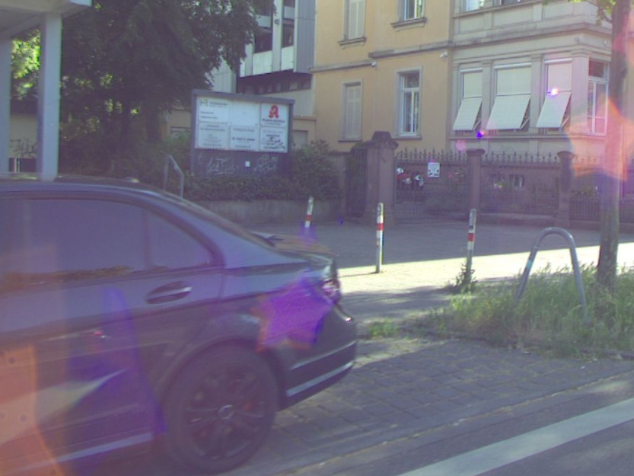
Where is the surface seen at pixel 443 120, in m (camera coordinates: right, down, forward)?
(4.14, -3.68, 24.27)

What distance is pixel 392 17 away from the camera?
26243 mm

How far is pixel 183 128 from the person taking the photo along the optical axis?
17.6m

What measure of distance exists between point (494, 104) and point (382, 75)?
213 inches

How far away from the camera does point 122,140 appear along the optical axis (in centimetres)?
2450

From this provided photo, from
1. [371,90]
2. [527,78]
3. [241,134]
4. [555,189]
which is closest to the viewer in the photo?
[241,134]

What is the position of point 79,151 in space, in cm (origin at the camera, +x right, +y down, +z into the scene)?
(-864, -312, 2865)

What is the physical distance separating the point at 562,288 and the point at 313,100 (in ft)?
84.9

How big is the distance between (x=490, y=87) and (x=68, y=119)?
15489mm

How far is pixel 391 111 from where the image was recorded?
2644 cm

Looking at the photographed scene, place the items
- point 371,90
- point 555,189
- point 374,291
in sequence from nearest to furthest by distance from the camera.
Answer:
point 374,291 → point 555,189 → point 371,90

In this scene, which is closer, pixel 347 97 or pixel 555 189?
pixel 555 189

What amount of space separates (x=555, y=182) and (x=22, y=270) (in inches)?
755

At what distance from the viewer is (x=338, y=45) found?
30827 mm

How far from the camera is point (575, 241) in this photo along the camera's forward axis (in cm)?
667

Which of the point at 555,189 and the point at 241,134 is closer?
the point at 241,134

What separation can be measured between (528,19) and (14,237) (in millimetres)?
20406

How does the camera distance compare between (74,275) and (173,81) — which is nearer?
(74,275)

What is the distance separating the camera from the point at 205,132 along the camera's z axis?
16.5 metres

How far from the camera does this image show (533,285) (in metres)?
6.93

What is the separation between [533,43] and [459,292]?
14.6 meters

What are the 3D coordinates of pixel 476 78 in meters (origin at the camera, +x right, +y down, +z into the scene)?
(5.09, -4.88, 23.50)

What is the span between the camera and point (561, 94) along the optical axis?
20.7 meters
